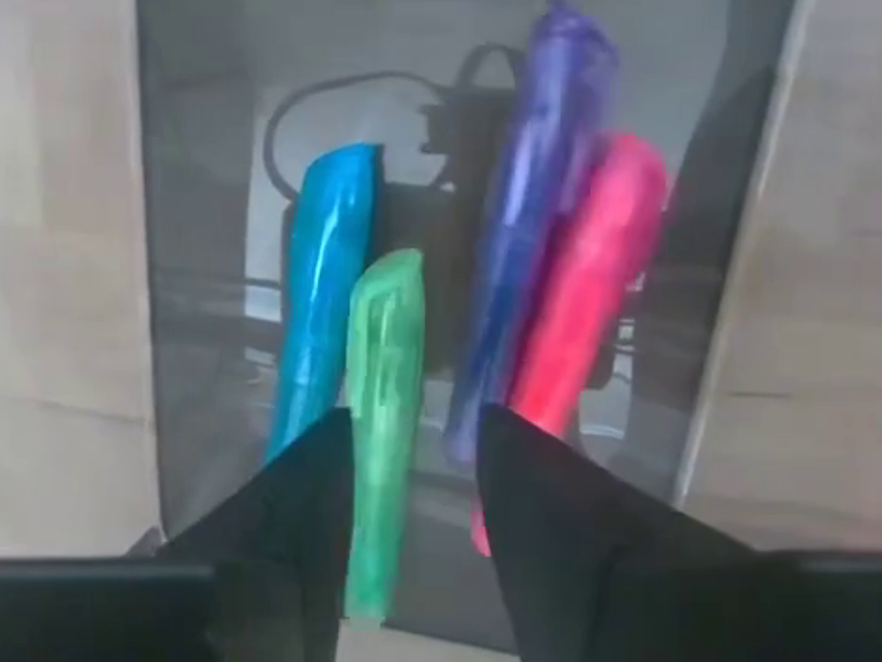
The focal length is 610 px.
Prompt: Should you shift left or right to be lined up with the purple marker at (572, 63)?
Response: right

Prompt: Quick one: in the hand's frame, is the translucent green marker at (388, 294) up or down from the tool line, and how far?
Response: 0.9 inches up

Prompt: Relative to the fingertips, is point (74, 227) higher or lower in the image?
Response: higher

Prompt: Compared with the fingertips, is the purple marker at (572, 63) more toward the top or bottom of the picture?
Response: top

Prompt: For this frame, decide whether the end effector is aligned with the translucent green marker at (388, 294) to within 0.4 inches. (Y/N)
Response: N

